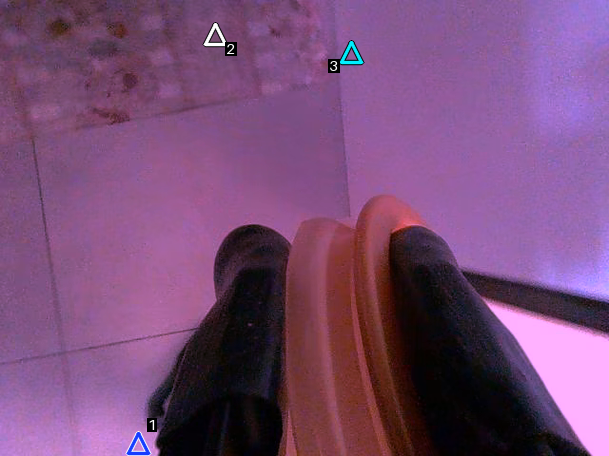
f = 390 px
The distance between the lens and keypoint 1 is 64.0 centimeters.
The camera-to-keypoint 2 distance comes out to 63.1 centimeters.
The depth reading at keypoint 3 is 64.9 centimeters.
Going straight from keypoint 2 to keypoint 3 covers 22.8 centimeters.
